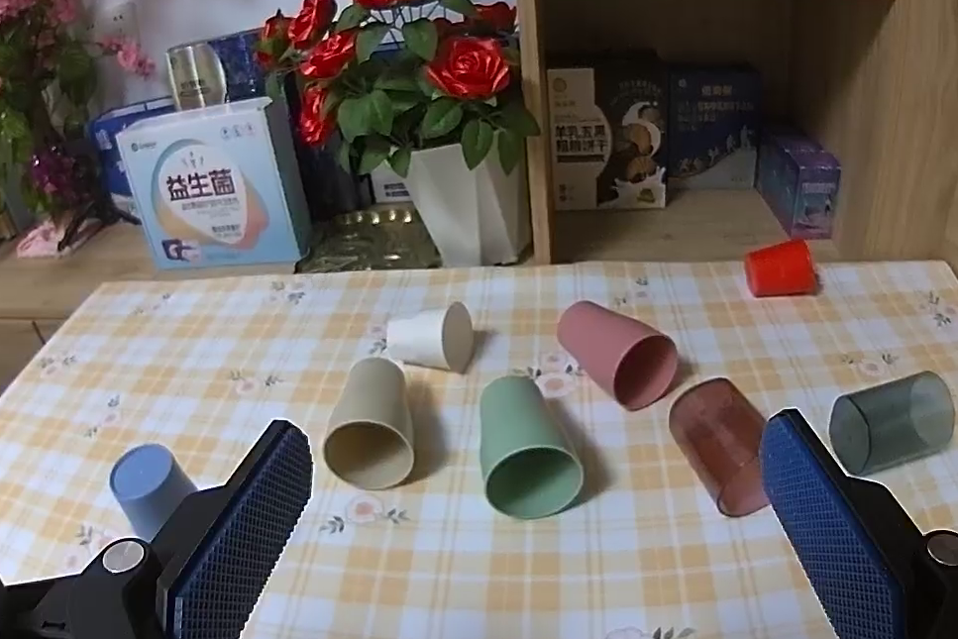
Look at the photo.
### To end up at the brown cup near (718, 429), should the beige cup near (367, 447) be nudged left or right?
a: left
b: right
b

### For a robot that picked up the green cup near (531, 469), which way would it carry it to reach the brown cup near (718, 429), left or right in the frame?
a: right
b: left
a

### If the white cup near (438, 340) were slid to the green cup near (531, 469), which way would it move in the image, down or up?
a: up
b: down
b

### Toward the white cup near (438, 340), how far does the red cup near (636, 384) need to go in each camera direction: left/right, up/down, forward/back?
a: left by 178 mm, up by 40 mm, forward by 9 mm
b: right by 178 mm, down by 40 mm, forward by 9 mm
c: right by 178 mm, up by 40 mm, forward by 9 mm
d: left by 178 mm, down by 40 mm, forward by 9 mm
a

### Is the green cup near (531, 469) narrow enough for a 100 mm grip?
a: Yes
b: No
a

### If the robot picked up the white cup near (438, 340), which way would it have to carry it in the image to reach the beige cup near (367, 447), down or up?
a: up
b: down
b

